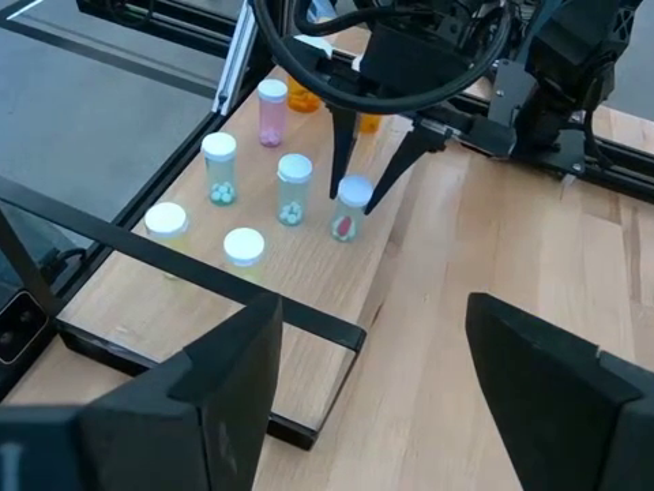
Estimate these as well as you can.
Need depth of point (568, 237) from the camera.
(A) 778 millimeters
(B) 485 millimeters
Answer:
B
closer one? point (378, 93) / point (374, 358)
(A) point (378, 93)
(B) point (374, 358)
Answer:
A
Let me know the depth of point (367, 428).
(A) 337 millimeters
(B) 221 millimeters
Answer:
A
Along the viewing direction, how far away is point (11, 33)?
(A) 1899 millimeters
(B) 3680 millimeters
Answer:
A
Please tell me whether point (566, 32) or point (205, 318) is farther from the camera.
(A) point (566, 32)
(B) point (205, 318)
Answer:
A
